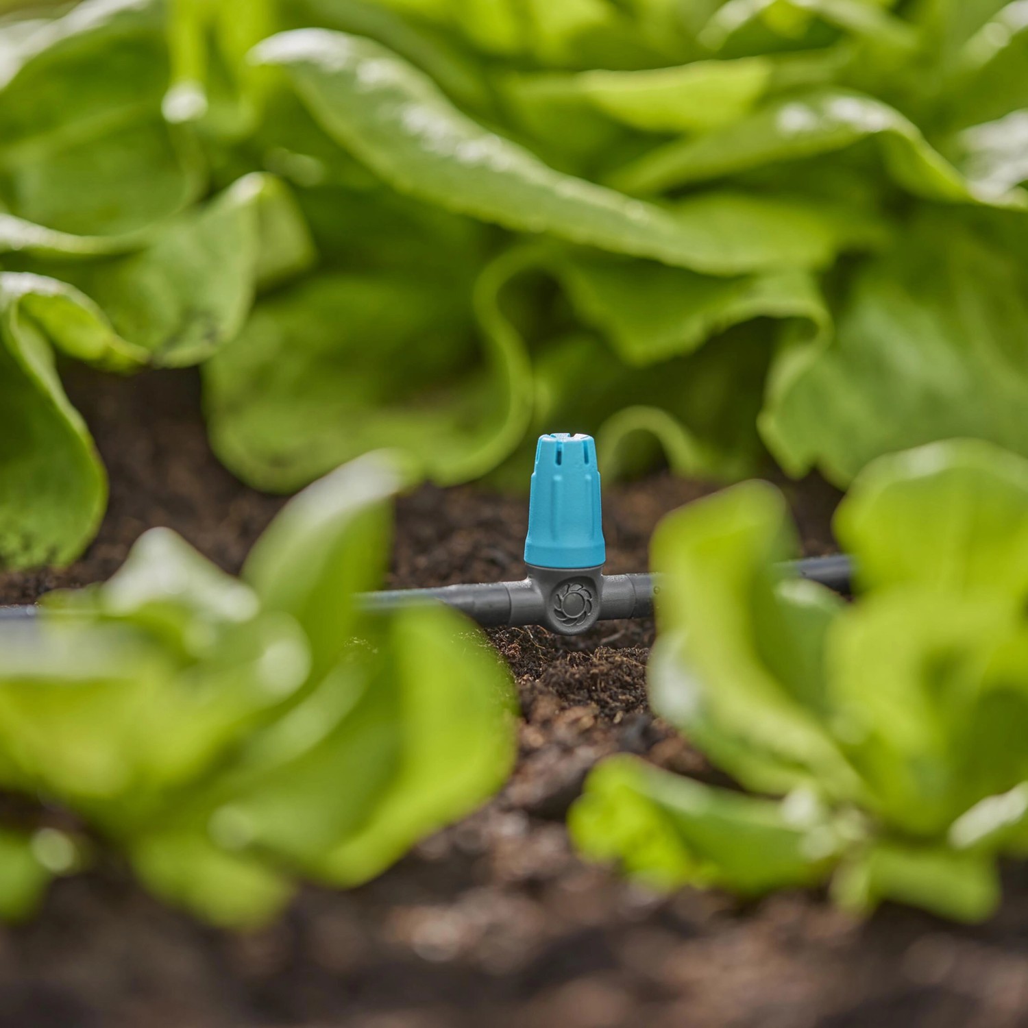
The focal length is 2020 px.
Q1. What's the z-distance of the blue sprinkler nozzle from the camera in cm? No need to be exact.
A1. The depth is 39 cm.

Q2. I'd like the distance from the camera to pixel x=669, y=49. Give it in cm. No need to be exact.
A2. Approximately 49 cm.

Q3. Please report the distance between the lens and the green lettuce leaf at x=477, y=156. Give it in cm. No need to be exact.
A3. The camera is 43 cm from the green lettuce leaf at x=477, y=156.

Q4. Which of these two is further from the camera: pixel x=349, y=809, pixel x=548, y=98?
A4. Pixel x=548, y=98 is deeper.

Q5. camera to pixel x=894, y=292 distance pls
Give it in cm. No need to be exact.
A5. It's 49 cm away.

